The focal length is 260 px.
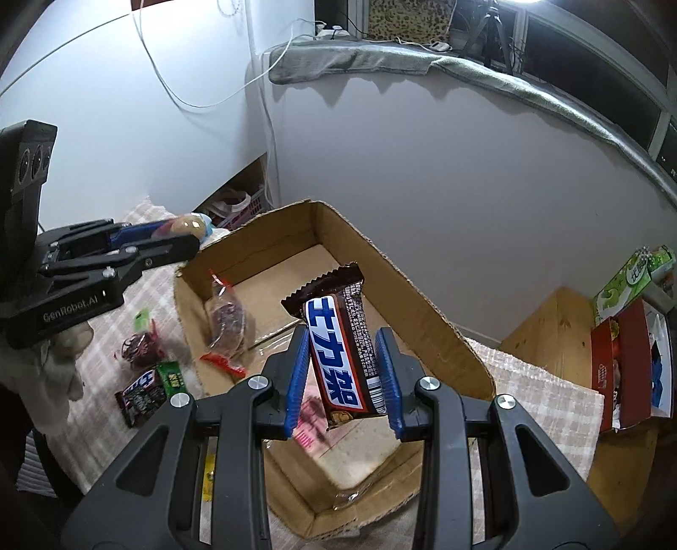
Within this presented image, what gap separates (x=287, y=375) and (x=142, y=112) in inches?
21.93

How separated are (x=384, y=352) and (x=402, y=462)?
0.484 ft

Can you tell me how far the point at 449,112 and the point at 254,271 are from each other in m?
0.48

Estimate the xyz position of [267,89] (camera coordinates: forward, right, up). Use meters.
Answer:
(0.563, -0.195, 0.481)

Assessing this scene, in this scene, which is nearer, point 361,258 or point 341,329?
point 341,329

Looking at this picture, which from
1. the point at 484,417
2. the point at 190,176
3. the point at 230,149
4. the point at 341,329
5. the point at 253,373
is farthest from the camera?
the point at 230,149

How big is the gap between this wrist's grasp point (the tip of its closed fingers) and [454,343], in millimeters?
99

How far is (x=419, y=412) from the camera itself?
67mm

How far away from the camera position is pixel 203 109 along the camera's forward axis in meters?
0.46

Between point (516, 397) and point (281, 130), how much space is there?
774 millimetres

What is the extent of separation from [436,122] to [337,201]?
38.4 centimetres

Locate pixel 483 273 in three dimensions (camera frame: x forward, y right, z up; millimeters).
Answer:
(679, 418, -16)

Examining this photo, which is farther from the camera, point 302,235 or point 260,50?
point 260,50

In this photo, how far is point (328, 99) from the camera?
530 millimetres

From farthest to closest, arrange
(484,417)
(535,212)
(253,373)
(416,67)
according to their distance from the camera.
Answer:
(535,212), (416,67), (253,373), (484,417)

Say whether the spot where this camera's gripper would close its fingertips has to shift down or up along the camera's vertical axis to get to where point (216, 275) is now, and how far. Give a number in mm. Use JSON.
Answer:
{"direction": "up", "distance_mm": 28}

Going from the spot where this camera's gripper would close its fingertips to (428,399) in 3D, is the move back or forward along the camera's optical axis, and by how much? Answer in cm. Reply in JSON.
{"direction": "back", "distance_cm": 6.1}

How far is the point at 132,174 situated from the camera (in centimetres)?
37.4

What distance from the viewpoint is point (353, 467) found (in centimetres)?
13.7

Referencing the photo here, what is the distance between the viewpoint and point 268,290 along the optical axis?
0.882ft

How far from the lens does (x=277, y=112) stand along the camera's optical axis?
61.4cm

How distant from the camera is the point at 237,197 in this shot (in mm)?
782

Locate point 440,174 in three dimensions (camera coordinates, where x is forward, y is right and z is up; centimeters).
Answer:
(54.4, 23.1, 21.4)

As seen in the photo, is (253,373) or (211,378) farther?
(253,373)

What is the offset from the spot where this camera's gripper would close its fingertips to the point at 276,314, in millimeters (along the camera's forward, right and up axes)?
(121, -64, -10)

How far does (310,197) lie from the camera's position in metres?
0.80

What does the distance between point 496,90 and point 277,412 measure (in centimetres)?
56.4
